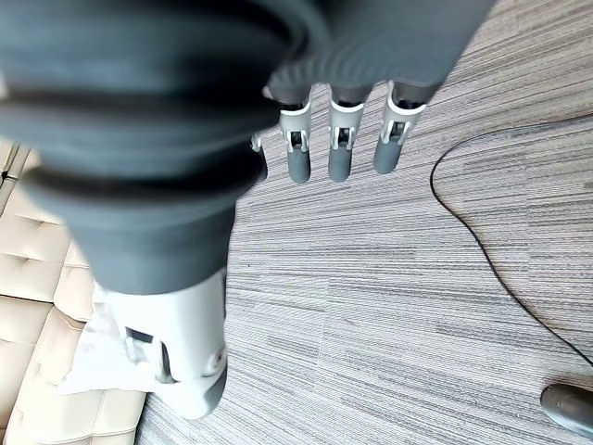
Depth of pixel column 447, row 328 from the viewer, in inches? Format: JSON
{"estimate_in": 23.9}
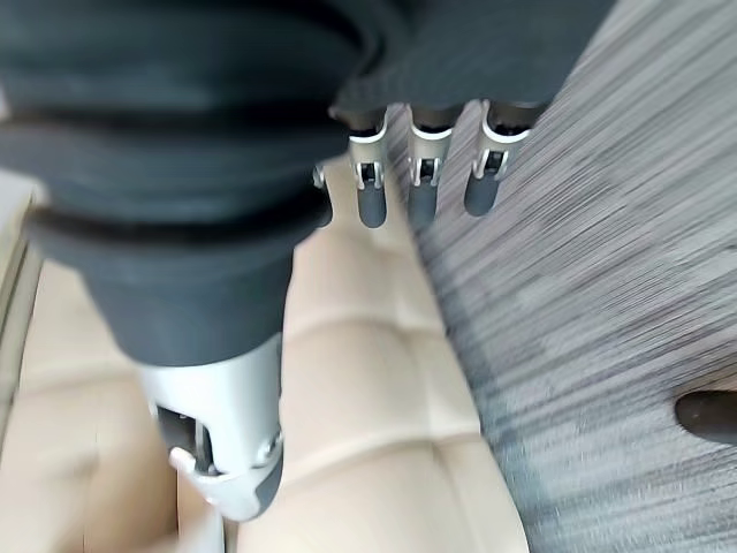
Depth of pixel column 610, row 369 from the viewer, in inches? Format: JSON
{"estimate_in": 23.0}
